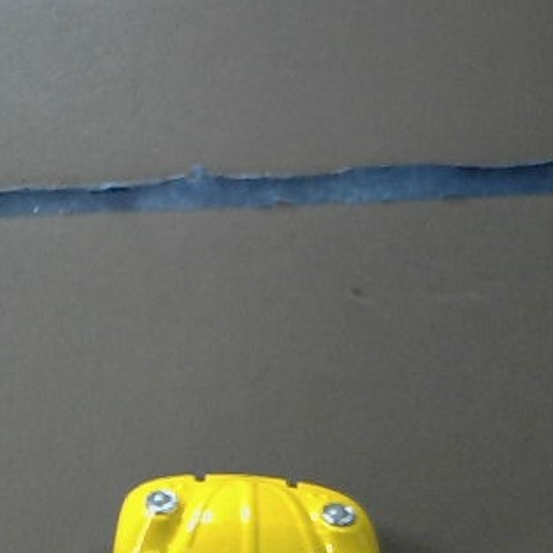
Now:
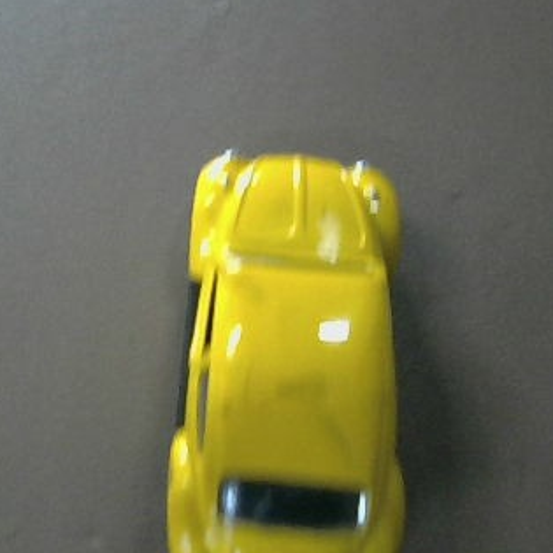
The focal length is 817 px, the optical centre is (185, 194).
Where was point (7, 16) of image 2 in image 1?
out of view
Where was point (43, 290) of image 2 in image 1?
out of view
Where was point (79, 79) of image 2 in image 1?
out of view
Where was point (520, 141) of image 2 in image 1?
out of view
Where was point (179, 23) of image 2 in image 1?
out of view
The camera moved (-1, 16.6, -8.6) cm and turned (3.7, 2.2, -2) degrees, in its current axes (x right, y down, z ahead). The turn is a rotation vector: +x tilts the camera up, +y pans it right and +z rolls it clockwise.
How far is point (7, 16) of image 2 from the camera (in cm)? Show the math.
In image 1: out of view, so can't triangulate
Estimated depth ≈ 23.6 cm
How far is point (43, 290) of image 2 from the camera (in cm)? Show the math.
In image 1: out of view, so can't triangulate
Estimated depth ≈ 19.8 cm
